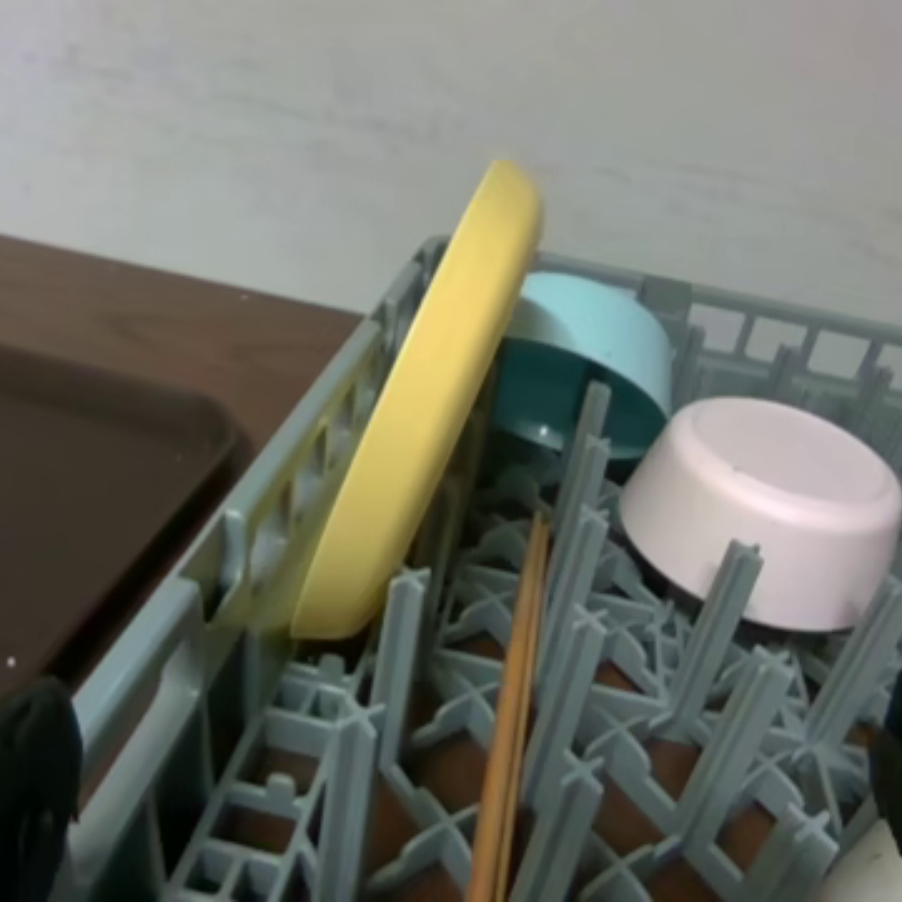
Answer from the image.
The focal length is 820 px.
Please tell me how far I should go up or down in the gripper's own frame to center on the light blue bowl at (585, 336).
3.2 centimetres down.
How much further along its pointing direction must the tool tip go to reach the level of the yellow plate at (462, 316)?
15.4 centimetres.
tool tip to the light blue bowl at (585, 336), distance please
27.7 centimetres.
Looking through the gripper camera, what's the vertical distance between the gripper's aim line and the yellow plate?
0.9 centimetres up.
